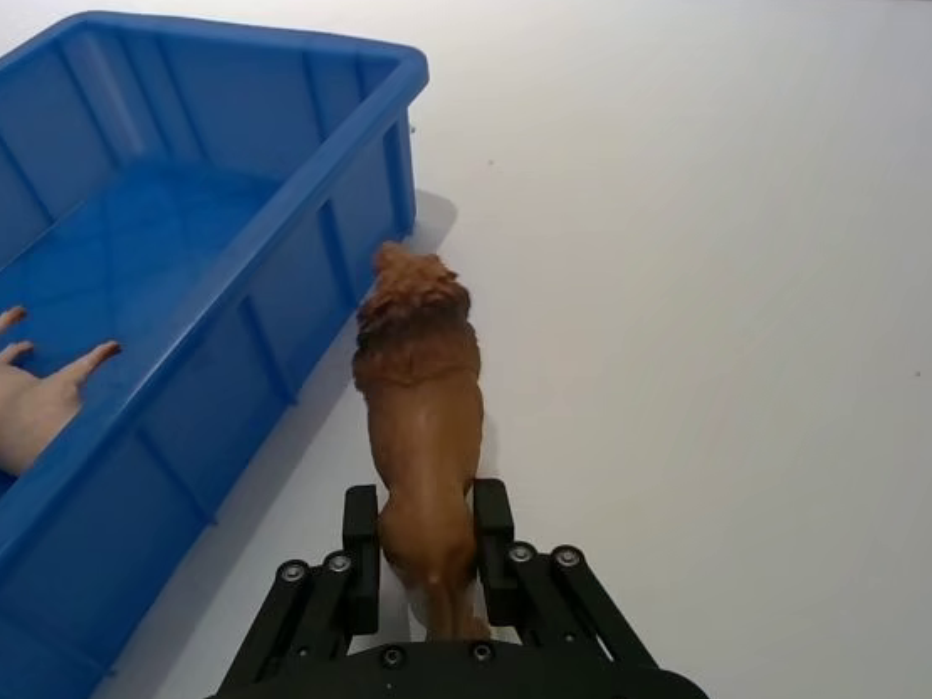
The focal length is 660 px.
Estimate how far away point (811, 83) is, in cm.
32.2
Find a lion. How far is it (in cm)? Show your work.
Pixel: (418, 410)
Edges: (371, 444), (483, 437)
Size in the image = sqrt((483 - 371)^2 + (444 - 437)^2) = 112 px
Real size ≈ 2.8 cm
Distance from the camera = focal length * real size / size in the image = 660 * 2.8 / 112 = 16.5 cm
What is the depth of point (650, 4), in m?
0.390
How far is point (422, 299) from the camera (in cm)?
16.6
